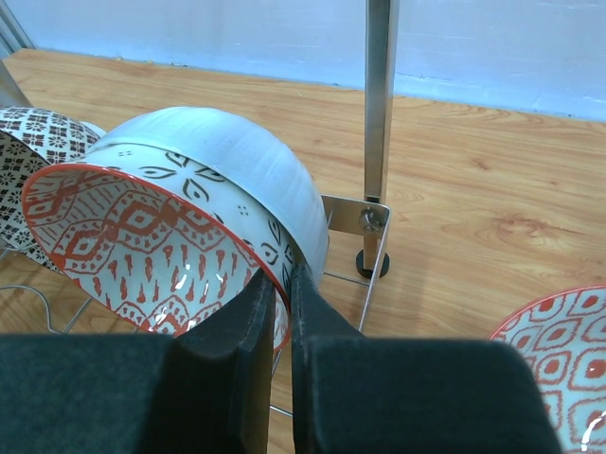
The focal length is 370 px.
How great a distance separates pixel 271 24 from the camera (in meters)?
0.430

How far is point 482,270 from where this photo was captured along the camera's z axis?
0.254 m

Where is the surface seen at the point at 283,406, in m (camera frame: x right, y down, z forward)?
(-0.010, 0.106, 0.213)

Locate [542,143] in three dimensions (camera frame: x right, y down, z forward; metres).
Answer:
(0.218, -0.073, 0.329)

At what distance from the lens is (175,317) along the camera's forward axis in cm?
18.3

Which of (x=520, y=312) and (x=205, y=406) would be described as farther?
(x=520, y=312)

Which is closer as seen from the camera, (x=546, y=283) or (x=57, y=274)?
(x=546, y=283)

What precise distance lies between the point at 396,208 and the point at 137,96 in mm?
354

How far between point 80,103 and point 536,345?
0.527 metres

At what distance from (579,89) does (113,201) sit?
420mm

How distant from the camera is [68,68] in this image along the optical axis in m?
0.531

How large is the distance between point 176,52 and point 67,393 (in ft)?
1.882

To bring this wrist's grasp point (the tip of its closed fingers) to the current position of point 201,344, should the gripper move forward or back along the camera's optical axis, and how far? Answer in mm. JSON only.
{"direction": "back", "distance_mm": 77}

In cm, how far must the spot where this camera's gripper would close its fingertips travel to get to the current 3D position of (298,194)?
3.2

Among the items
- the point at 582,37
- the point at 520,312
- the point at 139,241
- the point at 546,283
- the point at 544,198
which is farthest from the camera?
the point at 582,37

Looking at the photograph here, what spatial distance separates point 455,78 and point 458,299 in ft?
0.858

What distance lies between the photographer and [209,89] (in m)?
0.450

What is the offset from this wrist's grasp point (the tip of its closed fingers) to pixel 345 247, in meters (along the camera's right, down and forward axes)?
(0.040, -0.002, 0.130)

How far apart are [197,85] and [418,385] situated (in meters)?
0.486

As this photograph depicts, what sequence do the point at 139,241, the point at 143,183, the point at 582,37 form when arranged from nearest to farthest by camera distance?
the point at 143,183 → the point at 139,241 → the point at 582,37

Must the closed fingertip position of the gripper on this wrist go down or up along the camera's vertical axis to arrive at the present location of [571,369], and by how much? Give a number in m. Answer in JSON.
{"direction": "down", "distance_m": 0.044}

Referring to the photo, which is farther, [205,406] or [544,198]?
[544,198]

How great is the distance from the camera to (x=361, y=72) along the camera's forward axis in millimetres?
428

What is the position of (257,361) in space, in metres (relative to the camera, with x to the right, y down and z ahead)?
(-0.008, 0.026, 0.070)

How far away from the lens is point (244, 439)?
0.068 metres

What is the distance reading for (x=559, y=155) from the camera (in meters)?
0.317

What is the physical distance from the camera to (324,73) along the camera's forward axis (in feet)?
1.472
